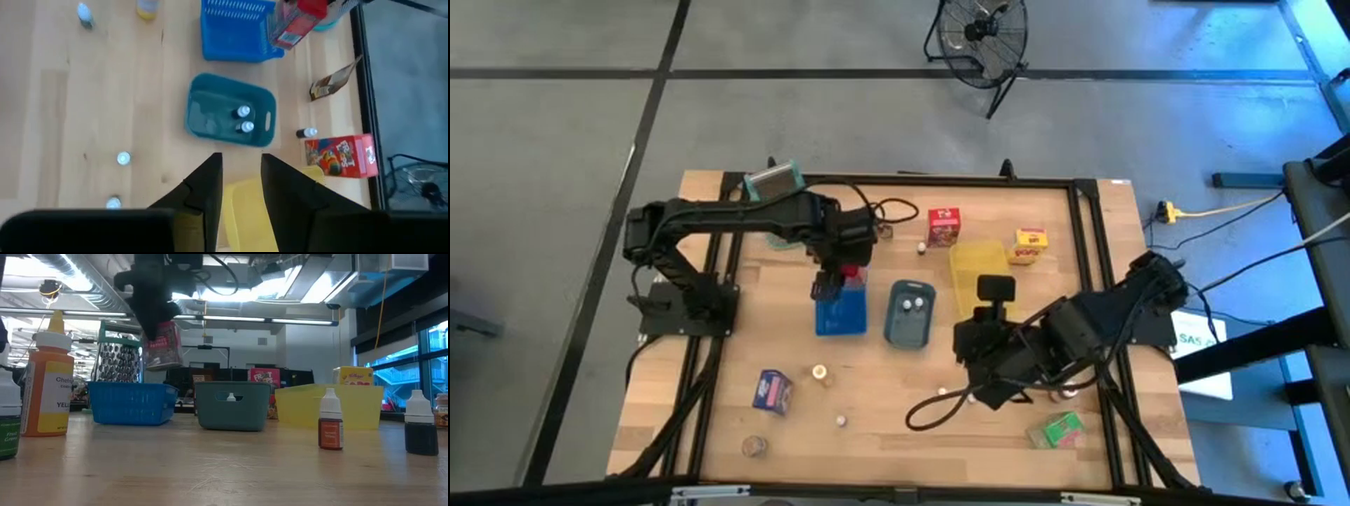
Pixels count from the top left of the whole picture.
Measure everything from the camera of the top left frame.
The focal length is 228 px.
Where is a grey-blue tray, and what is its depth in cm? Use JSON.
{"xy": [230, 112], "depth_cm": 42.9}
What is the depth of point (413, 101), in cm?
206.9
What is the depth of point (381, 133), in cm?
185.0
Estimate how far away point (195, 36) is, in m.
0.43
